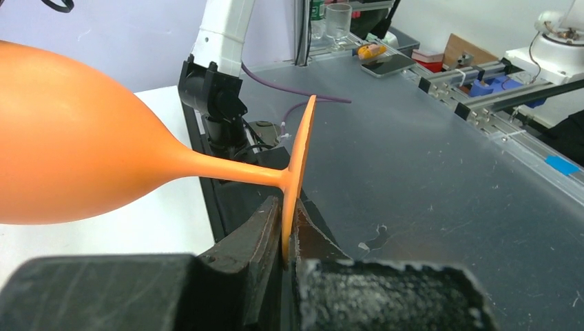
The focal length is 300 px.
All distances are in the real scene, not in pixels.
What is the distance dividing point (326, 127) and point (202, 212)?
284 mm

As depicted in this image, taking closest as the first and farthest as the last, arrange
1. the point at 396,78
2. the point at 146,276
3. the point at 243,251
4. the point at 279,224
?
the point at 146,276 → the point at 243,251 → the point at 279,224 → the point at 396,78

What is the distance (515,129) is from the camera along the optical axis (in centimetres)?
58.5

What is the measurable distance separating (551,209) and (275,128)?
46.3 centimetres

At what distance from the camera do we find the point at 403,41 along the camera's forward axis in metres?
2.656

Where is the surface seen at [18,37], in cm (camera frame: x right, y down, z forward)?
(-53.8, -25.4, 57.5)

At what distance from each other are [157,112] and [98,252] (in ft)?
1.072

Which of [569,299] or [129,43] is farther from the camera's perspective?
[129,43]

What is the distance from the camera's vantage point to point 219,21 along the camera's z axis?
401mm

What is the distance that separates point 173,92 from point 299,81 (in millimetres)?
293

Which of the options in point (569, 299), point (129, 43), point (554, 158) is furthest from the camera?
point (129, 43)

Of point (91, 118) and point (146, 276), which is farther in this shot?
point (91, 118)

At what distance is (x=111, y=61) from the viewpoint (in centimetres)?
65.7

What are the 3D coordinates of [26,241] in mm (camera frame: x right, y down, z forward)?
(-362, 98, 397)

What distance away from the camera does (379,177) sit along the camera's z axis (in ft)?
1.586

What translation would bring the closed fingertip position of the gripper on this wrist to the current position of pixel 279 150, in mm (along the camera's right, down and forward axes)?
(-24, -48, 377)

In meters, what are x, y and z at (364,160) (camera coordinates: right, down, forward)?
(0.118, -0.015, 0.515)

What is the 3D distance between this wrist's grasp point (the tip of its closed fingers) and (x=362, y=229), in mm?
285

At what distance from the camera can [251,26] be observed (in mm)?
714

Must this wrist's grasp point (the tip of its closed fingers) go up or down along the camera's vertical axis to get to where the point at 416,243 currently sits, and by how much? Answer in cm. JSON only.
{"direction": "down", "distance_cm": 8.3}

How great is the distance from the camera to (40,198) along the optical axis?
114 millimetres

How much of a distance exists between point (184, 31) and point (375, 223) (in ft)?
1.950

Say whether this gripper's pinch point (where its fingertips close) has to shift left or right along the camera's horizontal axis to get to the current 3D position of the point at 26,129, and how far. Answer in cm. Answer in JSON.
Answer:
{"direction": "left", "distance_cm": 9.0}

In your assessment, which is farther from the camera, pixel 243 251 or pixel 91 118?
pixel 91 118

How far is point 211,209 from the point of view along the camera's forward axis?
437 mm

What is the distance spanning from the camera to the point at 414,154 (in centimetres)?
52.7

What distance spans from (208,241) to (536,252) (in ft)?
1.423
